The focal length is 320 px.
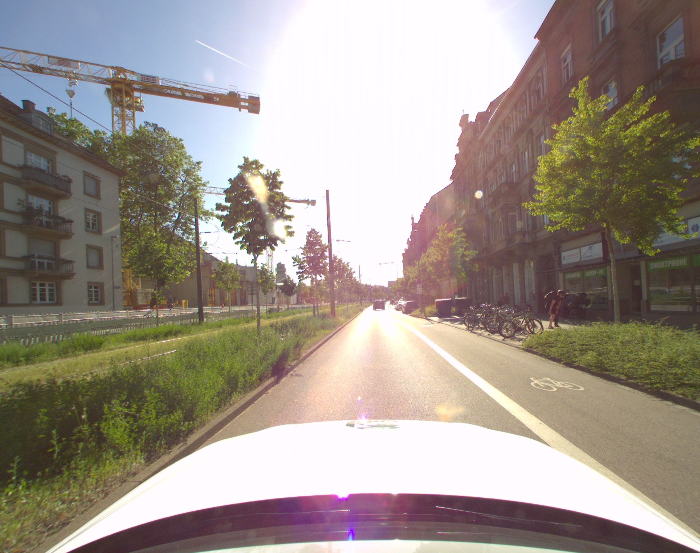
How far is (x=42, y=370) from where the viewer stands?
9.44 m

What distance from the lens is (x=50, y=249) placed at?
1042 inches

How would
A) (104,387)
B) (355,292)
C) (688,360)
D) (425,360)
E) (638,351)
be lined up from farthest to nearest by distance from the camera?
1. (355,292)
2. (425,360)
3. (638,351)
4. (688,360)
5. (104,387)

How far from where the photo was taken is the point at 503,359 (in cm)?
779

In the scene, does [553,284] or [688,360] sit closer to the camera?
[688,360]

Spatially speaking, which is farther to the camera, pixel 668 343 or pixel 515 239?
pixel 515 239

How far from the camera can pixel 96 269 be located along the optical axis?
30.0m

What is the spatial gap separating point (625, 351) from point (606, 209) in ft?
13.4

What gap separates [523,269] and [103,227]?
36.4 m

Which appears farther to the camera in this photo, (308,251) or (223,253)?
(223,253)

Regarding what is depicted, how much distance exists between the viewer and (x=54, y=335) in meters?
14.5

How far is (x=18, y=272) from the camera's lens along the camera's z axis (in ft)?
78.0

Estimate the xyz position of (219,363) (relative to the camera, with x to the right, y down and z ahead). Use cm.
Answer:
(-247, 166, 623)

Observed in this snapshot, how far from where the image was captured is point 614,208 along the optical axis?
7.91m

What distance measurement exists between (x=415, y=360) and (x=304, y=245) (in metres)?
12.2

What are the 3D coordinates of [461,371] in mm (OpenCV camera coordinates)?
(2393, 2008, 6644)

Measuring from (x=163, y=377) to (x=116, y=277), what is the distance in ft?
110

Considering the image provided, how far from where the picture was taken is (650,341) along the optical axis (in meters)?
6.02

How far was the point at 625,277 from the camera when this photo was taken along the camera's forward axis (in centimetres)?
1417

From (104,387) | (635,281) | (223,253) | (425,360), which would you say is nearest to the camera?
(104,387)

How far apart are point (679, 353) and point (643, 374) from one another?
30.5 inches

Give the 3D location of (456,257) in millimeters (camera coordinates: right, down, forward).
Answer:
(8956, -1535, 26741)

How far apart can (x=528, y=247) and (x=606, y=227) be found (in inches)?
526
